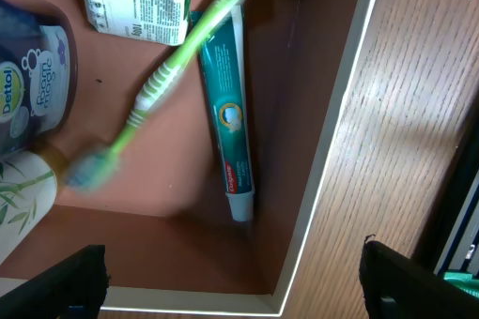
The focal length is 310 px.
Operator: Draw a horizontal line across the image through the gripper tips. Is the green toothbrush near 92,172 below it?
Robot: No.
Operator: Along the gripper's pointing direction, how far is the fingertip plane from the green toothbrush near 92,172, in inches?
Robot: 4.2 in.
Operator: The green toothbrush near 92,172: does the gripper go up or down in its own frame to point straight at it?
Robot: Down.
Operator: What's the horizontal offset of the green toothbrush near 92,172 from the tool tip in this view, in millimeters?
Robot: 90 mm to the left.
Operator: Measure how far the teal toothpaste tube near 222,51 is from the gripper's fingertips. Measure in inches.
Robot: 5.5 in.
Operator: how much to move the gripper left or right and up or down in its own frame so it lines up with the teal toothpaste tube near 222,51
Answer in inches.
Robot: 0.1 in to the left, 1.7 in up.
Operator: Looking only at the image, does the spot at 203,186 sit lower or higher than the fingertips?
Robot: Higher.
